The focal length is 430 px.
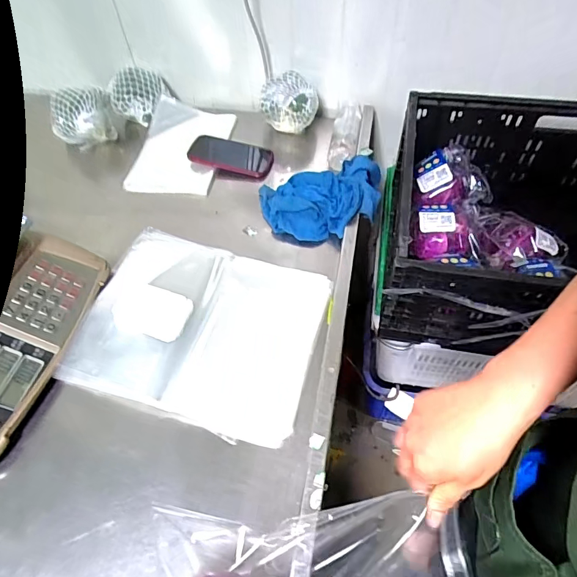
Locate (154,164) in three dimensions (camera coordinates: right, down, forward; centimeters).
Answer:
(-26.3, -24.3, 83.4)

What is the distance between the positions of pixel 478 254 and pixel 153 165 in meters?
0.631

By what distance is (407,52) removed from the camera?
31.77 inches

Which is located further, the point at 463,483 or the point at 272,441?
the point at 272,441

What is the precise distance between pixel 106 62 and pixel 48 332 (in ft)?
2.142

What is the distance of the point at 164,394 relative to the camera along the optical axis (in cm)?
57.2

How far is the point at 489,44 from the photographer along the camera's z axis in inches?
33.10

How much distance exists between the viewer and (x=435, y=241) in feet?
2.485

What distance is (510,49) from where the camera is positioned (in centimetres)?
87.6

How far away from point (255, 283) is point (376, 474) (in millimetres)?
840

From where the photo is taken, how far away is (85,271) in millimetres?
660

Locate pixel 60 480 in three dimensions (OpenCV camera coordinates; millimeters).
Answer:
(-283, 239, 529)

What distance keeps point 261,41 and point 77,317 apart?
595 mm

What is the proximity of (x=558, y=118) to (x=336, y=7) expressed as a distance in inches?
17.40

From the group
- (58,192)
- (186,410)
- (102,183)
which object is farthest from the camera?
(58,192)

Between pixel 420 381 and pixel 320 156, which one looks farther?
pixel 420 381

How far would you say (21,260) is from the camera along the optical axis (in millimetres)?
621

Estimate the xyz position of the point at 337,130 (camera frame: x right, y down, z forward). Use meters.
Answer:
(0.097, -0.313, 0.842)

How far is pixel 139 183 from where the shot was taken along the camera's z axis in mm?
813

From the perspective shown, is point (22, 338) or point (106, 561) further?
point (22, 338)

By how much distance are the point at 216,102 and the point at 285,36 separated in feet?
0.763

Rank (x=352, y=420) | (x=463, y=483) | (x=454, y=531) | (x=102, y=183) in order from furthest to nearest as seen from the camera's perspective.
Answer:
1. (x=352, y=420)
2. (x=102, y=183)
3. (x=454, y=531)
4. (x=463, y=483)

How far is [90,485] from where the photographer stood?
52.4cm
